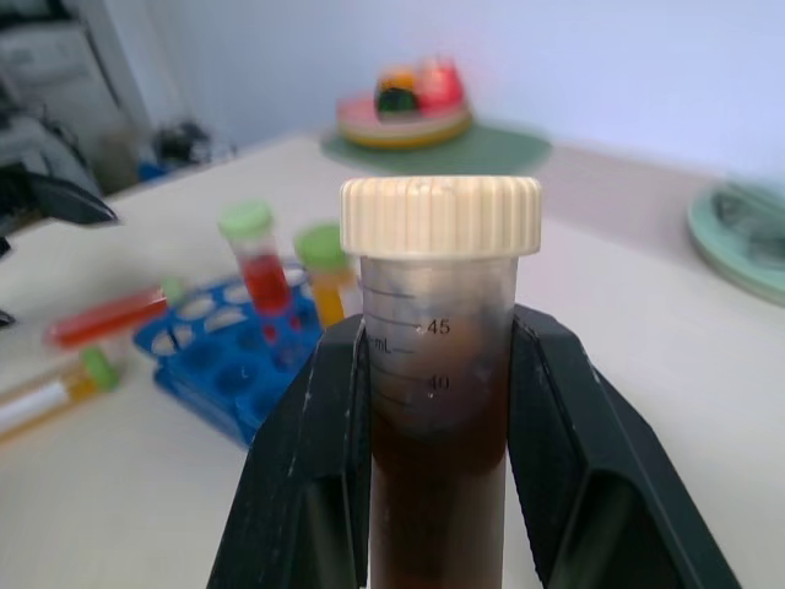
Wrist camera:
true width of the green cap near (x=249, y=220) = 0.033 meters.
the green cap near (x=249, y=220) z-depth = 0.301 meters.
